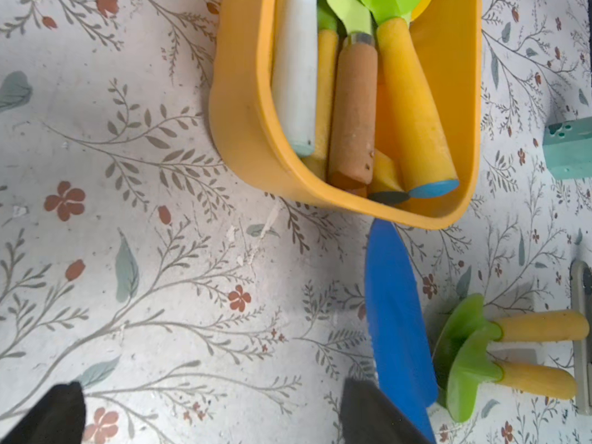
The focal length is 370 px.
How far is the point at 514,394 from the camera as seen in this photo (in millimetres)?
409

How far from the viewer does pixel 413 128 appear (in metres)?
0.224

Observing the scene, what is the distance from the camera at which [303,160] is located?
20.5cm

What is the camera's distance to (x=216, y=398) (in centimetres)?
19.7

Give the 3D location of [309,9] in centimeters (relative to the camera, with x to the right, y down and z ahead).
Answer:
(0.6, -10.7, 19.9)

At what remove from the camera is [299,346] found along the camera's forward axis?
0.236 metres

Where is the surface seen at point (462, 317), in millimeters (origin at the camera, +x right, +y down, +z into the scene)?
(122, 67, 336)

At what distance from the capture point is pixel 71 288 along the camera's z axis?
5.83 inches

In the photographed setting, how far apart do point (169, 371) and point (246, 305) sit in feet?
0.175

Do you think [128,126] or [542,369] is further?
[542,369]

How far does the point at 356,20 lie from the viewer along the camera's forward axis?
233 millimetres

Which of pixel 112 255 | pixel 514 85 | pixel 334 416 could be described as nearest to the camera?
pixel 112 255

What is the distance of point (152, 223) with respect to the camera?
0.174 meters

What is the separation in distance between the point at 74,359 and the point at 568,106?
60.4 centimetres

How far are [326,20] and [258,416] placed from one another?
0.220 metres

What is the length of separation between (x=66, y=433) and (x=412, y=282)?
210mm

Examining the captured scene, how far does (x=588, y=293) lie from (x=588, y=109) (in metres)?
0.231

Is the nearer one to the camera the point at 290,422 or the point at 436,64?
the point at 290,422

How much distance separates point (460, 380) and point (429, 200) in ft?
0.523

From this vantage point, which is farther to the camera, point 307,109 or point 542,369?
point 542,369

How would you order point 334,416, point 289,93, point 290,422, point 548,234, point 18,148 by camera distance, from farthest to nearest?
point 548,234 > point 334,416 > point 290,422 > point 289,93 > point 18,148

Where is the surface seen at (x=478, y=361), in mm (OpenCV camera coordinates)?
(136, 101, 348)

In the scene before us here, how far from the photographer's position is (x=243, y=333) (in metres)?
0.209
